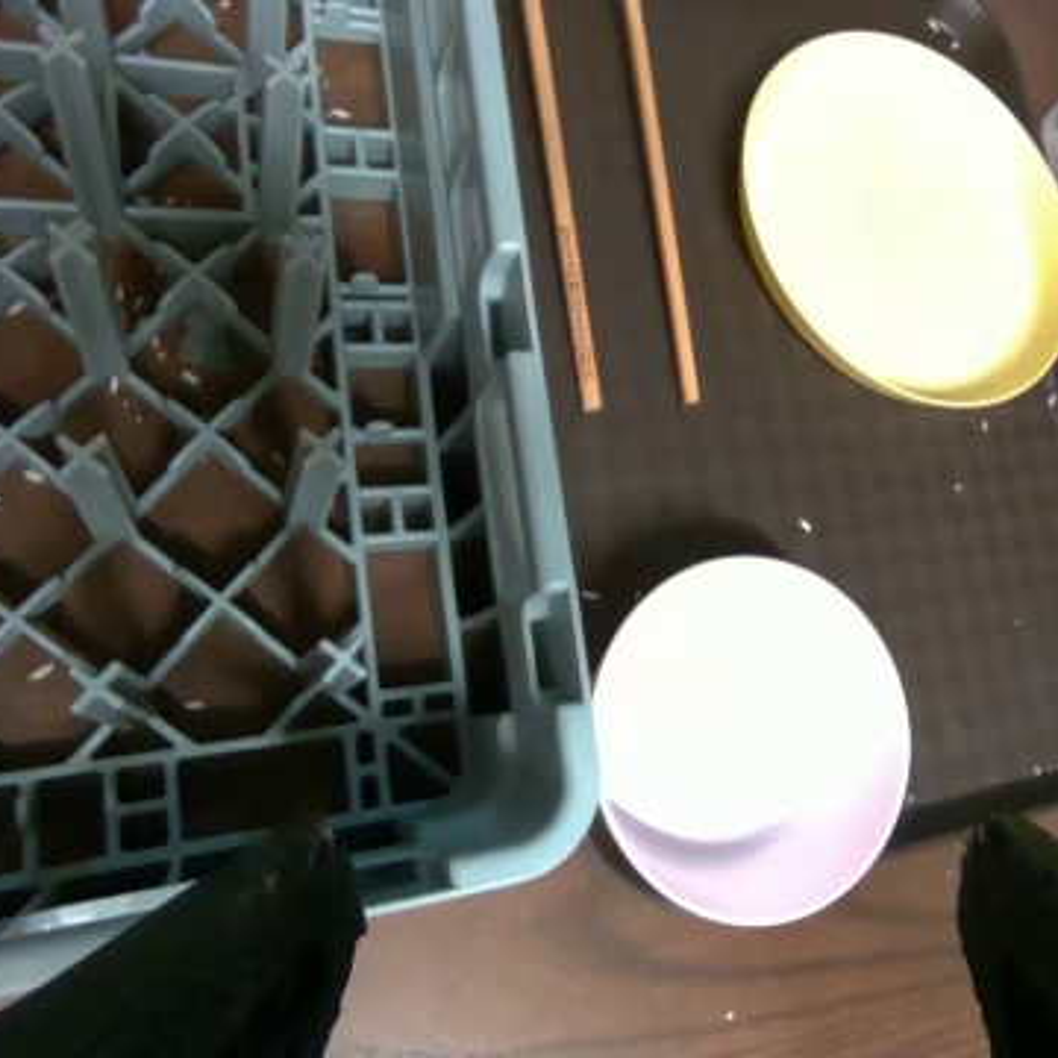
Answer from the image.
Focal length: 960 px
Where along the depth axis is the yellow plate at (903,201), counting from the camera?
17.5 inches

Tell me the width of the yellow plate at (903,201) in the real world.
7.3 inches

